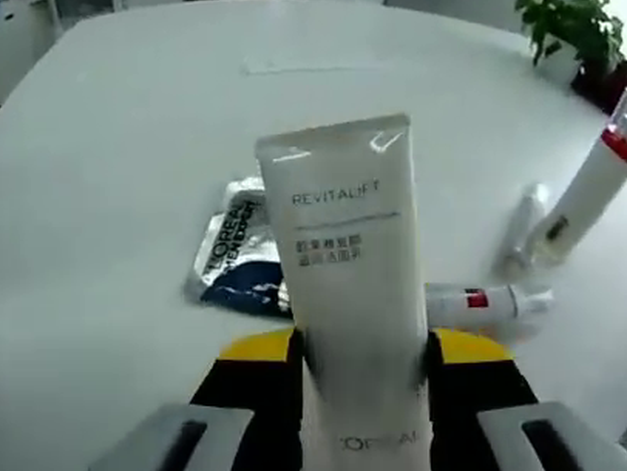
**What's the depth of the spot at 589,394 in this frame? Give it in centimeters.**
16.0

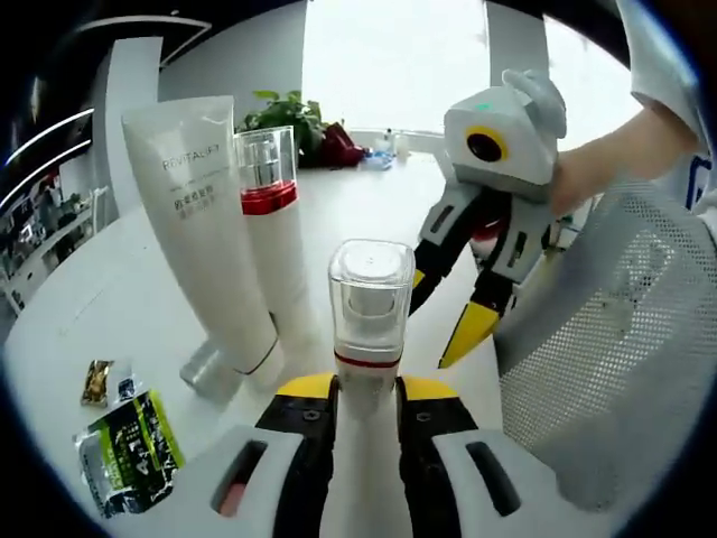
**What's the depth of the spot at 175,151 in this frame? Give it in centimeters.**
6.2

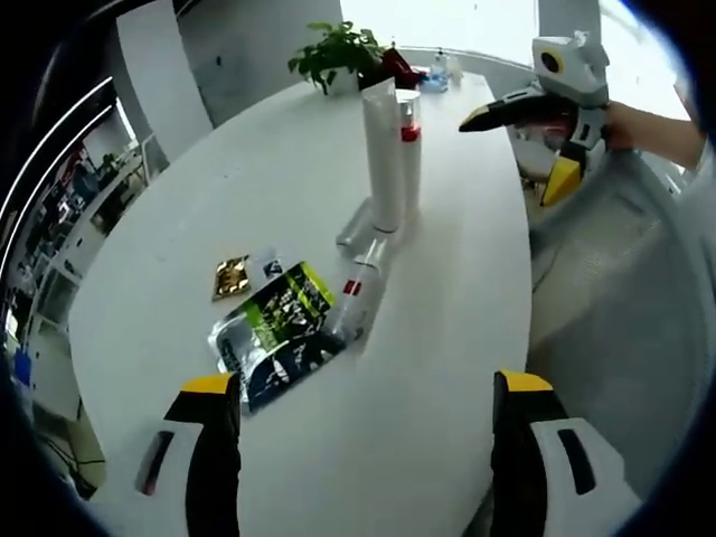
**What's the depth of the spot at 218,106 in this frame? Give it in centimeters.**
220.9

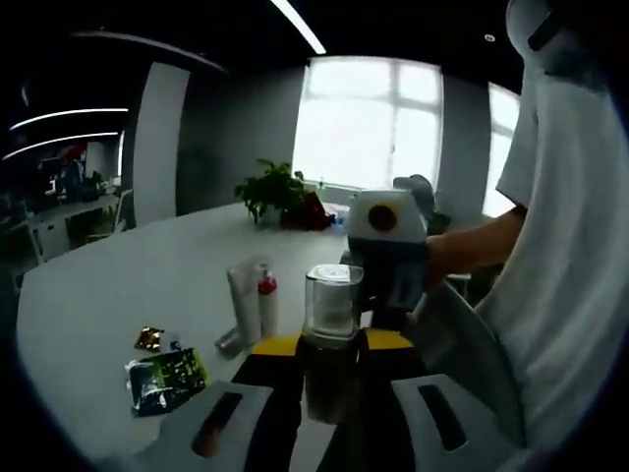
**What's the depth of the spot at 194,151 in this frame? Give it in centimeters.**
273.3

